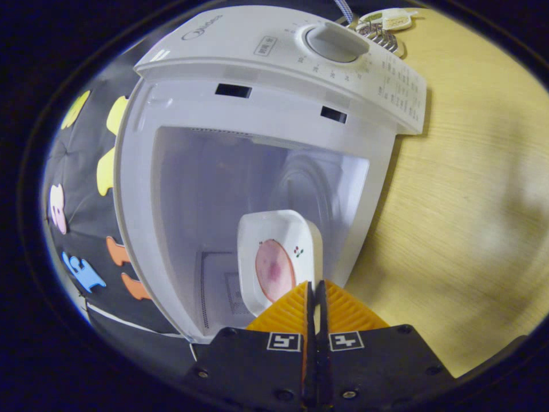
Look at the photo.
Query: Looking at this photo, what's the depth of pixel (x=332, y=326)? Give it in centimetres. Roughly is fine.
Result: Roughly 7 centimetres.
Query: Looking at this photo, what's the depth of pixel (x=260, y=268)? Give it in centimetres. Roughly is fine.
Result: Roughly 22 centimetres.
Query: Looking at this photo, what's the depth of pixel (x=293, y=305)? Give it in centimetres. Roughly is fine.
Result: Roughly 10 centimetres.
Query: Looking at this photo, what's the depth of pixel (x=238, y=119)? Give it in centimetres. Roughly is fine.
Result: Roughly 11 centimetres.
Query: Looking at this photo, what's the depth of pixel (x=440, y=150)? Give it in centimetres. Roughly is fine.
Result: Roughly 10 centimetres.
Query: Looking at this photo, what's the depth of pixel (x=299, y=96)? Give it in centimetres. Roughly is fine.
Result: Roughly 11 centimetres.
